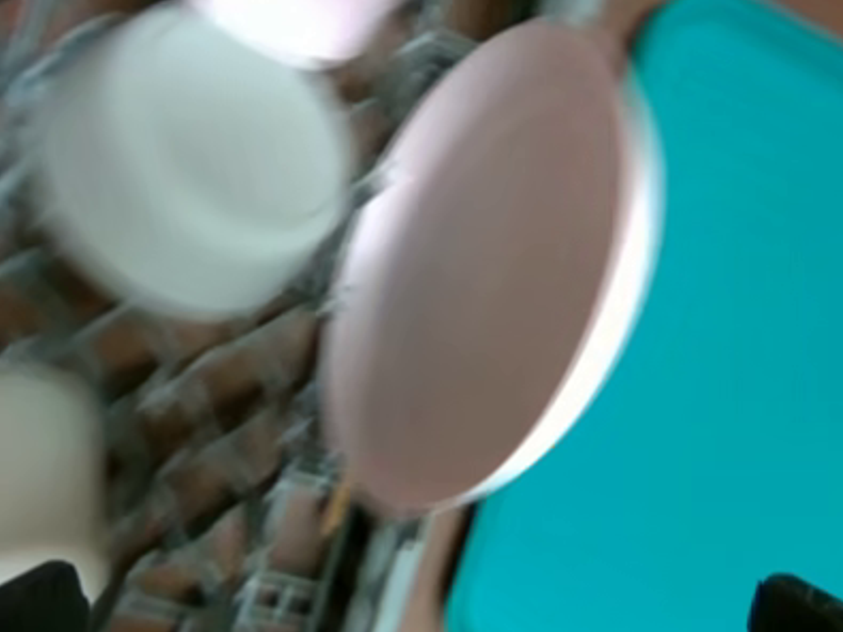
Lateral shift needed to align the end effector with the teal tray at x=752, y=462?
8.0 inches to the right.
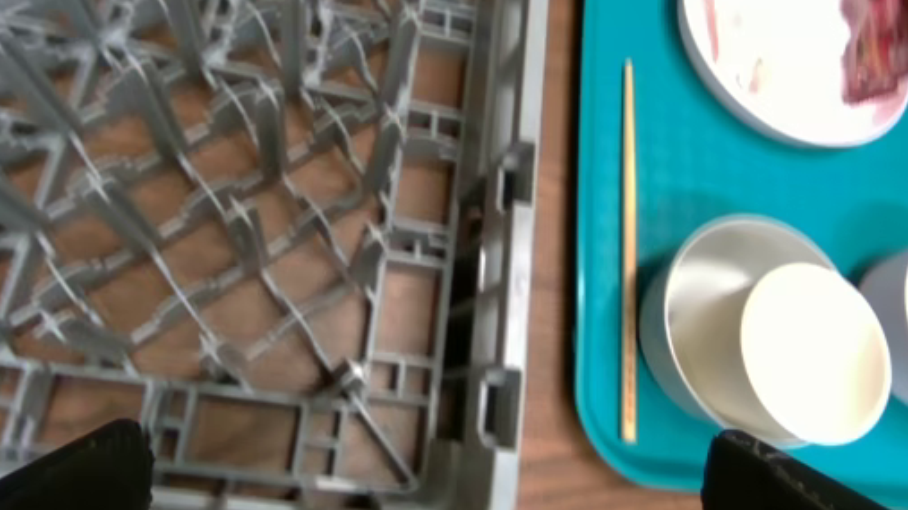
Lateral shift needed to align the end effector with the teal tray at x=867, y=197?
12.1 inches to the right.
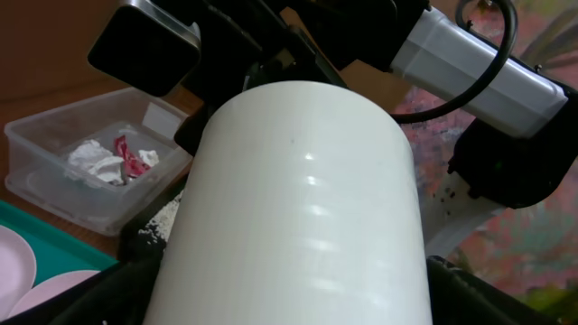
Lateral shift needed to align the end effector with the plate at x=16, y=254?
13.4 inches to the left.
